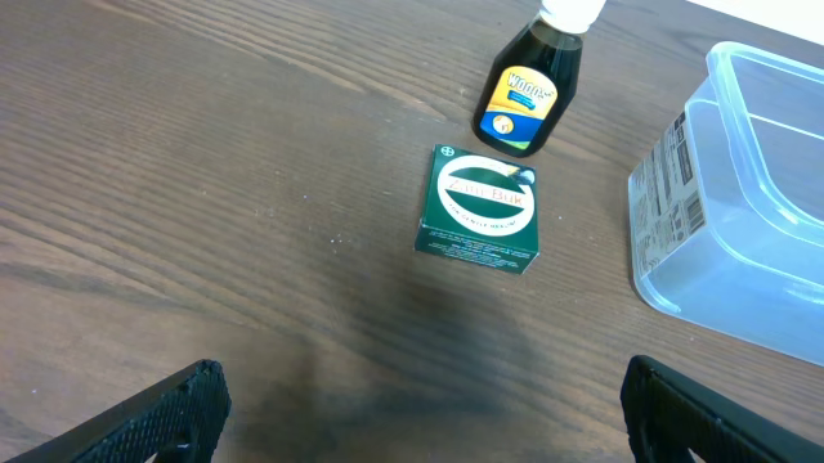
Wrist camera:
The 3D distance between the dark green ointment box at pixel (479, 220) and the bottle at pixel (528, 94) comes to 0.09m.
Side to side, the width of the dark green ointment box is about 0.06m.
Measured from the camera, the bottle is 0.25m away.
